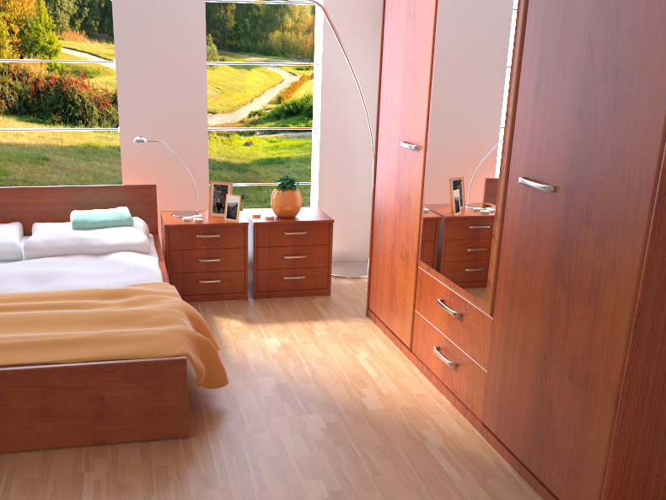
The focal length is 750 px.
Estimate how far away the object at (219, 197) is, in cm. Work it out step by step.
Edge pixels: (221, 181), (218, 217)
Actual span ≈ 19.3 cm
Span in pixels = sqrt((221 - 218)^2 + (217 - 181)^2) = 36 px
Depth = focal length * actual span / span in pixels = 750 * 19.3 / 36 = 402.1 cm
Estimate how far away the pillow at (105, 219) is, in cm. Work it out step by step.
Edge pixels: (70, 220), (131, 216)
Actual span ≈ 32.9 cm
Span in pixels = sqrt((131 - 70)^2 + (220 - 216)^2) = 61 px
Depth = focal length * actual span / span in pixels = 750 * 32.9 / 61 = 404.5 cm
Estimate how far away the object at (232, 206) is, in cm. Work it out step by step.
Edge pixels: (233, 194), (231, 220)
Actual span ≈ 13.4 cm
Span in pixels = sqrt((233 - 231)^2 + (220 - 194)^2) = 26 px
Depth = focal length * actual span / span in pixels = 750 * 13.4 / 26 = 386.5 cm
